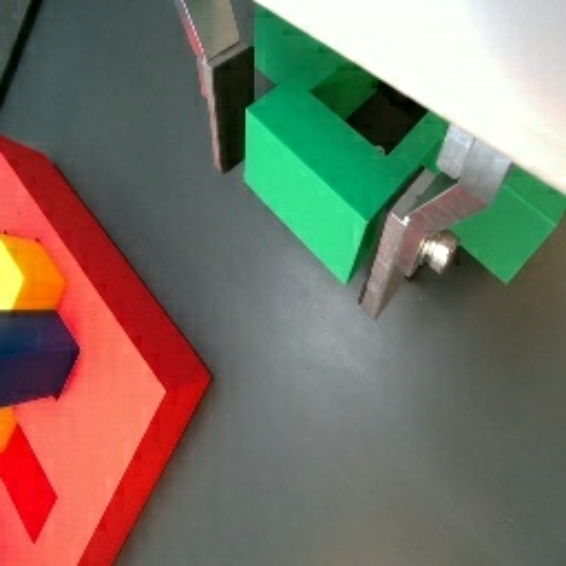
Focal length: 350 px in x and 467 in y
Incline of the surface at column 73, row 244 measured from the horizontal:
88°
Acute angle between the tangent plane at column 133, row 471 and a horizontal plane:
89°
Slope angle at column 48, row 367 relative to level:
90°
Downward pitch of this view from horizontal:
70°
